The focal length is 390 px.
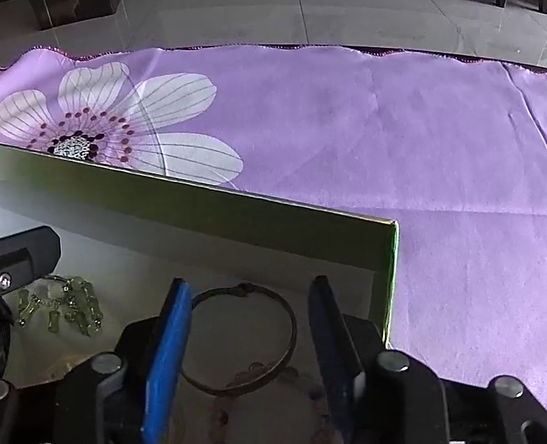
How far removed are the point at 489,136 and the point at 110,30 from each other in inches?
57.33

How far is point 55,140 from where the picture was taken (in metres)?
0.278

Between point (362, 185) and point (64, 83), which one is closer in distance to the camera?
point (362, 185)

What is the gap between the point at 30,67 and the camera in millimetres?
332

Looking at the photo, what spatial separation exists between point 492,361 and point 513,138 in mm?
195

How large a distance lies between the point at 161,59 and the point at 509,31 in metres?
1.680

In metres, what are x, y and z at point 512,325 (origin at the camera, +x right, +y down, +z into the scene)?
(0.138, 0.062, 0.191)

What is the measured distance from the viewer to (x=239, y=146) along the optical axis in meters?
0.272

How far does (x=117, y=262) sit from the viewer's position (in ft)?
0.695

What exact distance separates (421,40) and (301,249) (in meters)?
1.370

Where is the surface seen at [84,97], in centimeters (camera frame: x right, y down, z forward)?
(-16.7, -10.9, 30.7)

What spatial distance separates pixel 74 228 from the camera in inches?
8.52

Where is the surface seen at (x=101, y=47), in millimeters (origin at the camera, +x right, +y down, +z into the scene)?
(-617, -622, 1218)

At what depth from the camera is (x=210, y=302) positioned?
0.651ft

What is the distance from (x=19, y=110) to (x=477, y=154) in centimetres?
40.3

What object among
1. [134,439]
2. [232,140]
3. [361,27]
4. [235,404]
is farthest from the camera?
[361,27]

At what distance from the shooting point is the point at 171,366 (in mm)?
86

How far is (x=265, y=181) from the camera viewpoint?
252 mm

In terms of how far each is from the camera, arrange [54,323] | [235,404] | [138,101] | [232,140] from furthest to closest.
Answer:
[138,101]
[232,140]
[54,323]
[235,404]

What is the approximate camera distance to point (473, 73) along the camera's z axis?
13.25 inches

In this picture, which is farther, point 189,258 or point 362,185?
point 362,185

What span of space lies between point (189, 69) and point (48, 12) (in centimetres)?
149.9

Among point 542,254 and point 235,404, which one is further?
point 542,254
